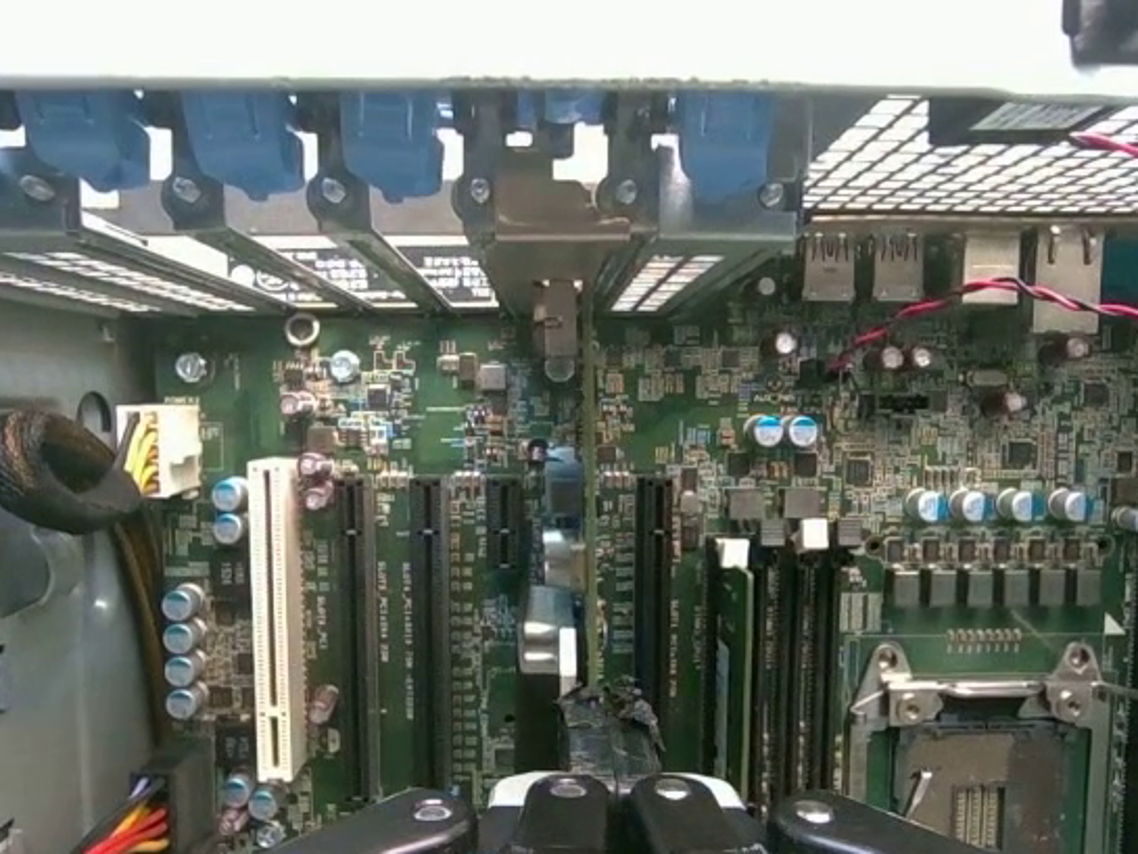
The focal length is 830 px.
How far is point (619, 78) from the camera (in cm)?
7.4
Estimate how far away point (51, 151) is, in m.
0.104
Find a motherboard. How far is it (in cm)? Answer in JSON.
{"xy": [823, 564], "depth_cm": 22.6}
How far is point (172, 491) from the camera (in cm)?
20.8
